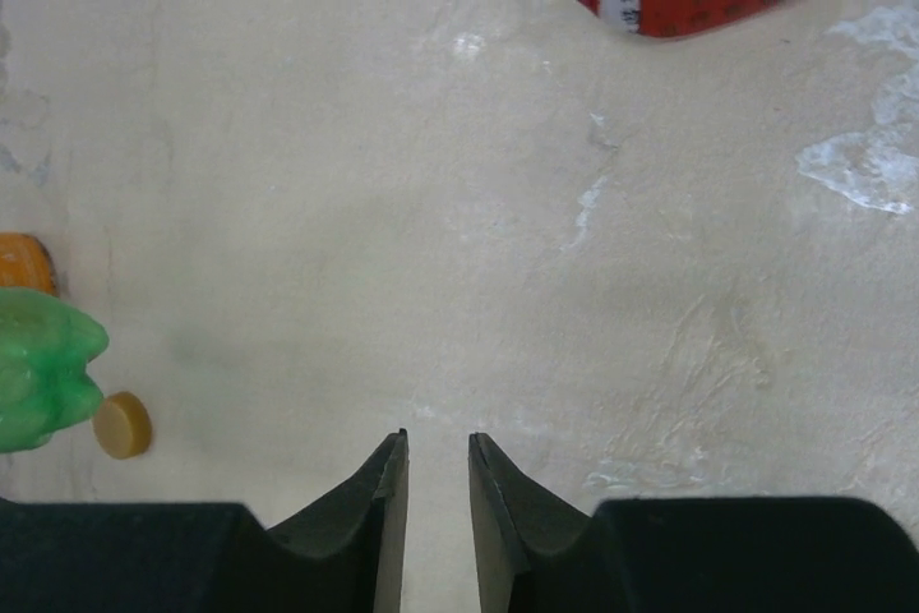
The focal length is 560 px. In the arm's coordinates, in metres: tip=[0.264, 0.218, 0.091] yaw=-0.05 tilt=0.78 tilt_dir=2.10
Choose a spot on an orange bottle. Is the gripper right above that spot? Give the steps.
Orange bottle: pixel (1, 258)
Spot straight below the gripper: (538, 383)
Gap right in the image ≈ -0.322 m
Gap up in the image ≈ 0.050 m
Image right, in the arm's axes = (cos(yaw), sin(yaw)) = (cos(-0.05), sin(-0.05)) = (0.999, -0.050)
Image up, in the arm's axes = (-sin(yaw), cos(yaw)) = (0.050, 0.999)
Move = gap right × image right + gap up × image up = -0.322 × (0.999, -0.050) + 0.050 × (0.050, 0.999) = (-0.319, 0.066) m
Target = tip + move = (0.264, 0.218) + (-0.319, 0.066) = (-0.055, 0.284) m
Length of the move = √((-0.319)² + 0.066²) = 0.326 m
Lined up (within 0.02 m)? 0.326 ≥ 0.02, so no
